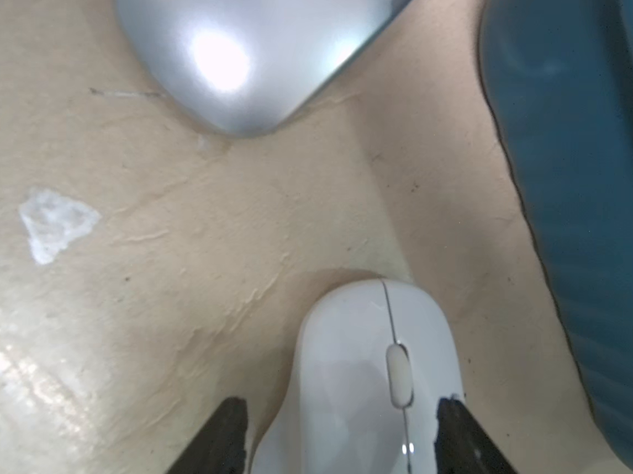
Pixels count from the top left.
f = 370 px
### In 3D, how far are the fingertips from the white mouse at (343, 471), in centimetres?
approx. 1.0 centimeters

